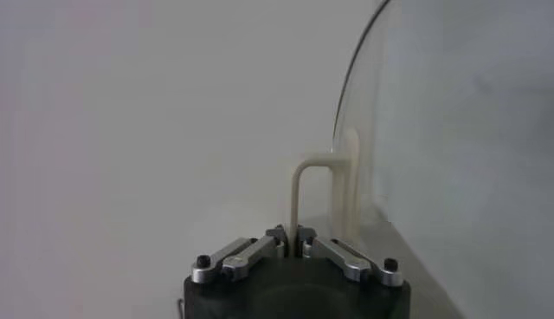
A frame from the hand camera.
Prompt: How long would a straight line from pixel column 223, row 106 to pixel column 213, row 93 be? In cm, please. A rough figure will do.
Response: 3 cm

Prompt: Depth of pixel column 498, row 210 from the viewer?
A: 13 cm
B: 26 cm
Response: B

Prompt: Pixel column 189, row 185 — depth?
A: 31 cm
B: 58 cm
Response: B

Prompt: Relative to the camera, is pixel column 512, row 63 nearer than pixel column 223, row 106?
A: No
B: Yes
Response: B

